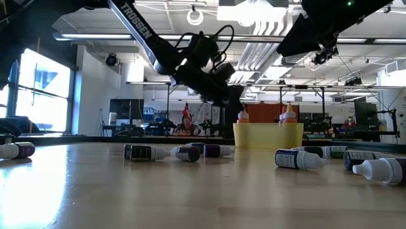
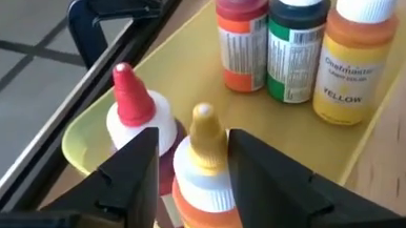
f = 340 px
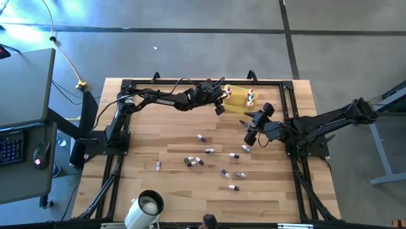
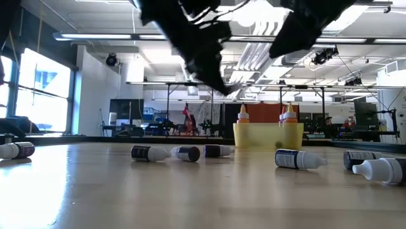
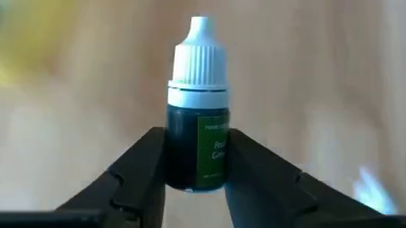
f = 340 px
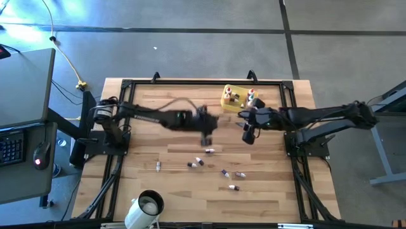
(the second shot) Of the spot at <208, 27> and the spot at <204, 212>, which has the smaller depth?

spot at <204, 212>

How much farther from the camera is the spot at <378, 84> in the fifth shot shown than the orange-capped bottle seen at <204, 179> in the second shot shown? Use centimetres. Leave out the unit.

10.2

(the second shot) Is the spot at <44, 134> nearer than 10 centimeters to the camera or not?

No.

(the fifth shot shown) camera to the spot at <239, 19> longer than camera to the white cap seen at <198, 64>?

Yes.

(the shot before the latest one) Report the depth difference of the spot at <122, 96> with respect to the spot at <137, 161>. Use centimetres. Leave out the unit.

15.7

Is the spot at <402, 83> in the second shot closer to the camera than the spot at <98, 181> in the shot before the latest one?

No.

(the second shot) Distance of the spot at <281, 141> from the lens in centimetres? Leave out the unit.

23.5

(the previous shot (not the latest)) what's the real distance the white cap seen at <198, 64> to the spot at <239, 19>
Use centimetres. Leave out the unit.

15.8

